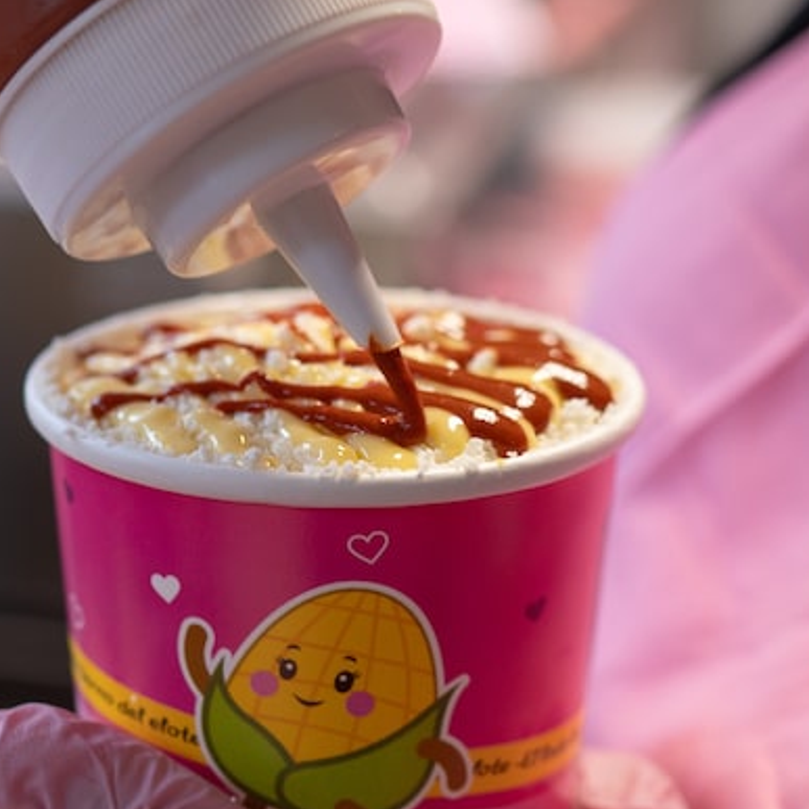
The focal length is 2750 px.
* **the pink paper cup at <348, 628> or point <761, 488> in front:** The pink paper cup at <348, 628>
* **point <111, 47> or point <661, 343> in front:** Point <111, 47>
* **the white bottle cap at <222, 90> distance to camera:** 40.1 centimeters
* **camera range to the white cup rim at <341, 481>:** 43.0 centimeters
* **point <274, 755> depth estimate:** 45.4 centimeters
